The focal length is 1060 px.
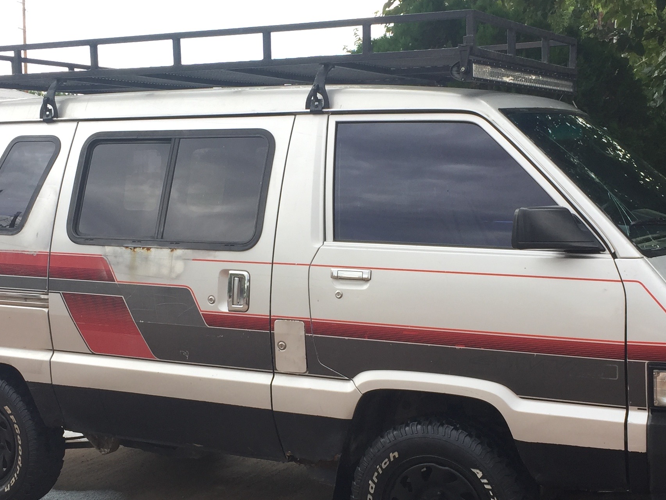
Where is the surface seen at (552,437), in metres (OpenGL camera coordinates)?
(0.87, -0.74, -4.18)

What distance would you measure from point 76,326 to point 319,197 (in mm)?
1477

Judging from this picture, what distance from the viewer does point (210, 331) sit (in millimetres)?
4897

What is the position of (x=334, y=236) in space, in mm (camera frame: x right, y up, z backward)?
(5, 58, -4670)

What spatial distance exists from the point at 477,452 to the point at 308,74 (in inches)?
83.8

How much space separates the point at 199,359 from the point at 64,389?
88cm

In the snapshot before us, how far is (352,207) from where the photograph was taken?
184 inches

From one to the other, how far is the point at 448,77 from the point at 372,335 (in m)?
1.45

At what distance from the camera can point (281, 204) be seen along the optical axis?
4.79 m

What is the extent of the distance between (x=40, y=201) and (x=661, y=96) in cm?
587

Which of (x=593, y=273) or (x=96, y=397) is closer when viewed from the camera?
(x=593, y=273)

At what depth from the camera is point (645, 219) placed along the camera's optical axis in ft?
14.6

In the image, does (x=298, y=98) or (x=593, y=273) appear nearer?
(x=593, y=273)

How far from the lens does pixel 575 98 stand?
941 centimetres

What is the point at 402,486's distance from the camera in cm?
453

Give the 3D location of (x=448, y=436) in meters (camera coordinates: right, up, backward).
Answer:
(0.48, -0.77, -4.38)

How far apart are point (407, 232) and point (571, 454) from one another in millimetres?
1139

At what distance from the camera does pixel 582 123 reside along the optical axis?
5166mm

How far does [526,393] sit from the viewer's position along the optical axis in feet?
13.9

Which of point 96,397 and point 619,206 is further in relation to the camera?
point 96,397

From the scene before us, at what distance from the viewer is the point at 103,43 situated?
5.67m
